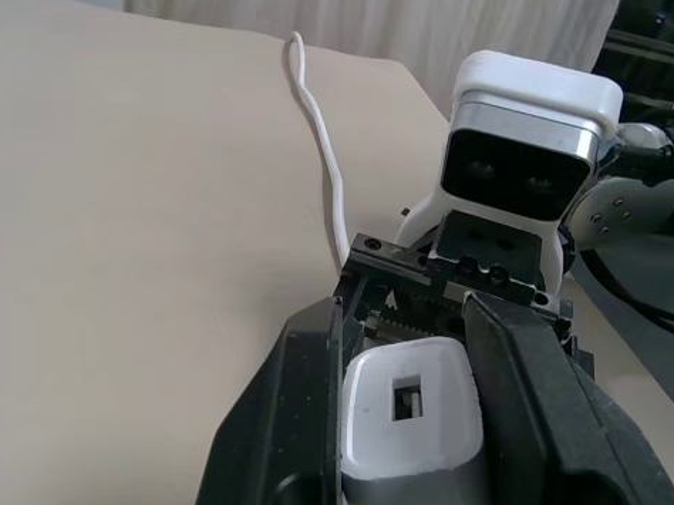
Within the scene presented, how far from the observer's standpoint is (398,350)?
0.091 metres

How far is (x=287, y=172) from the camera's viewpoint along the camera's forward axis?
0.381 meters

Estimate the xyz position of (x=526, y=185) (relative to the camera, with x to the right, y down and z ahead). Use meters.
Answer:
(0.059, -0.021, 0.174)

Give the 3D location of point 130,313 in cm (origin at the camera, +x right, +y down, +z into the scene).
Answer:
(-8.7, 2.6, 23.7)

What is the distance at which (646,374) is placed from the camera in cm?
27.5

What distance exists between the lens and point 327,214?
1.129ft

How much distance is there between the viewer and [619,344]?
293mm

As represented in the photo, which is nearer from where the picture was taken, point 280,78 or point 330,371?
point 330,371

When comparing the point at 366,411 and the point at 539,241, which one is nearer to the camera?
the point at 366,411

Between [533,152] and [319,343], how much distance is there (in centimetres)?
10.5

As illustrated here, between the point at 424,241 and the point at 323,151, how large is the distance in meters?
0.211

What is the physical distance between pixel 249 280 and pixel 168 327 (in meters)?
0.050

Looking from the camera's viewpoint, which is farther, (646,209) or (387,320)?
(646,209)

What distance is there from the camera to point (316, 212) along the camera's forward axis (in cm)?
34.4

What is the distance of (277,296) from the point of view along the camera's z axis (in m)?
0.265

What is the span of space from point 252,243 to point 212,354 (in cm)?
8.9

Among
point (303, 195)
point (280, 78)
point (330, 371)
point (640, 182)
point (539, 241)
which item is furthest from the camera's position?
point (280, 78)

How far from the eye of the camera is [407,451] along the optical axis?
74mm

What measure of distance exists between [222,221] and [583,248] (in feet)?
0.629

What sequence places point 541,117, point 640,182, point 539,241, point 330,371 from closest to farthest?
1. point 330,371
2. point 541,117
3. point 539,241
4. point 640,182

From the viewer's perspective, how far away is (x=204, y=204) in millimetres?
325

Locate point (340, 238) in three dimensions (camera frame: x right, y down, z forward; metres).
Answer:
(0.002, -0.008, 0.314)
